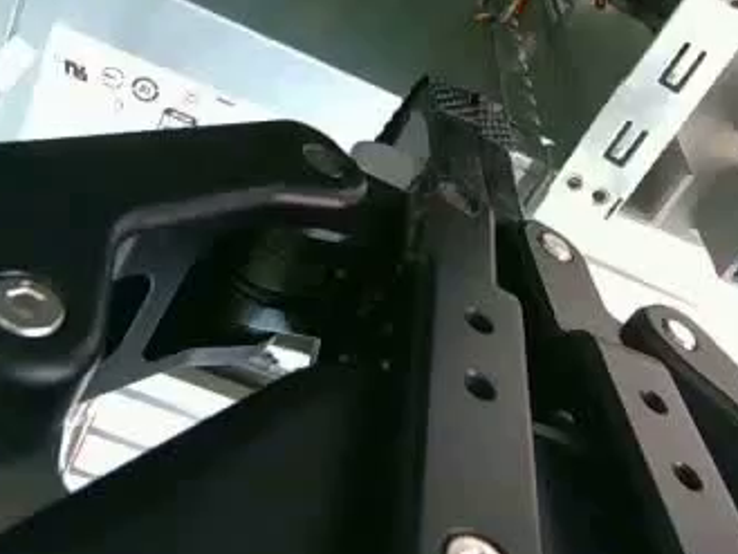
Pixel x=153, y=198 is how far from the camera? I need it in centimetres. Answer in JSON.
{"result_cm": 9.5}
the camera and pixel x=357, y=285 more than 6 cm apart? Answer in JSON.
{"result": true}
Tell me how far into the scene pixel x=517, y=220 sits, measured from the camera. I need it in centimetres. Answer in JSON.
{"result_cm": 13.4}
Quick one: pixel x=671, y=160 nearer the lens than pixel x=272, y=151? Answer in JSON.
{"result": false}
Report the depth value at pixel x=591, y=108. I need it in centimetres. Answer in JSON.
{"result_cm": 20.9}
